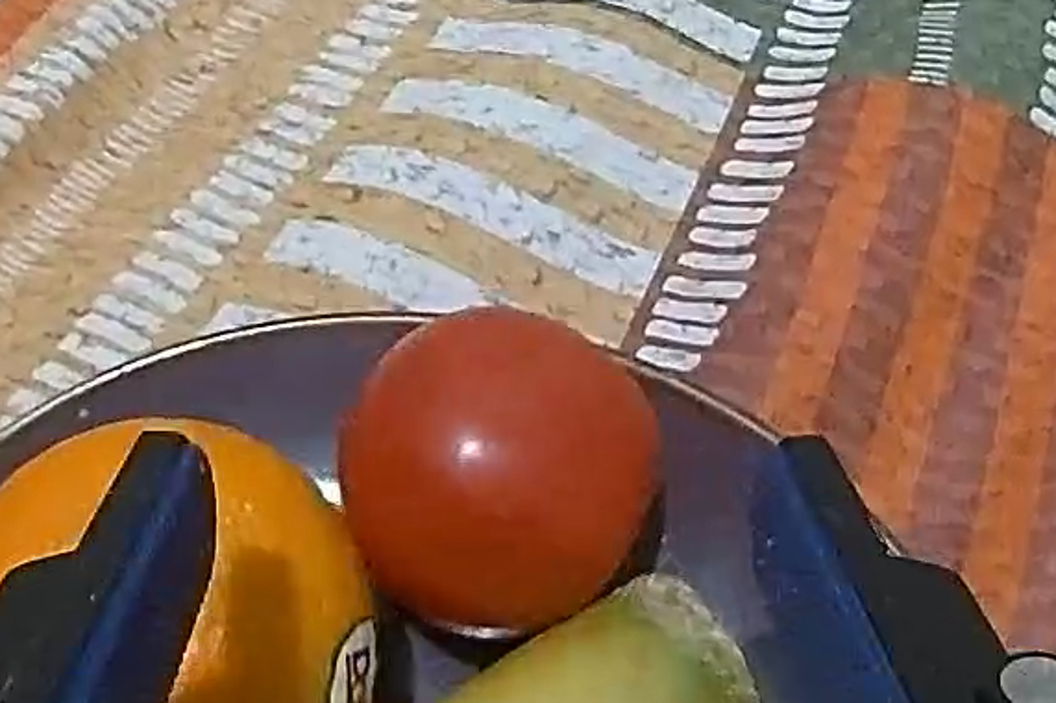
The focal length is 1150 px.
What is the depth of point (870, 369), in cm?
20.8
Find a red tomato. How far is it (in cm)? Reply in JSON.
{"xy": [503, 448], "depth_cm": 15.4}
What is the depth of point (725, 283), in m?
0.226
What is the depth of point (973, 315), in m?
0.213
